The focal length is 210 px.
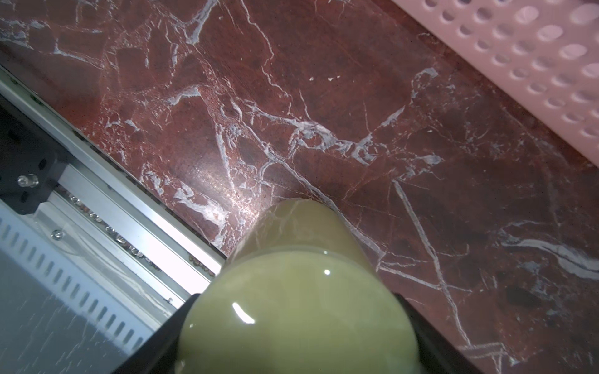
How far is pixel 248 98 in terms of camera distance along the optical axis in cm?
18.0

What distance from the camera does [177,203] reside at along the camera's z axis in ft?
0.64

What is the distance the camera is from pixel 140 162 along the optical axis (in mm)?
195

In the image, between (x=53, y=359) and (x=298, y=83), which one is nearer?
(x=298, y=83)

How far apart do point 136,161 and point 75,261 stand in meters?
0.11

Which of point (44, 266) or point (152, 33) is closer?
point (152, 33)

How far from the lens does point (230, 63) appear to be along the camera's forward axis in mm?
180

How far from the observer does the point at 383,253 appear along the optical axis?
0.587 feet

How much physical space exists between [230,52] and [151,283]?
0.21 m

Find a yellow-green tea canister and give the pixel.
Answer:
(298, 232)

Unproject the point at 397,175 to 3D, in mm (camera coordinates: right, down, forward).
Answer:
(85, -7, 173)

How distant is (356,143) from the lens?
175mm

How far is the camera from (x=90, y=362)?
0.21 meters

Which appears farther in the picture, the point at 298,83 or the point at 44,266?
the point at 44,266

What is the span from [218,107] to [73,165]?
0.15m

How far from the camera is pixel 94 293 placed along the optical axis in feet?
0.67

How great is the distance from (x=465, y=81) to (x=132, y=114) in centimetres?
28.3

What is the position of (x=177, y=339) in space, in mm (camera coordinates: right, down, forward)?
(-38, 48, 69)
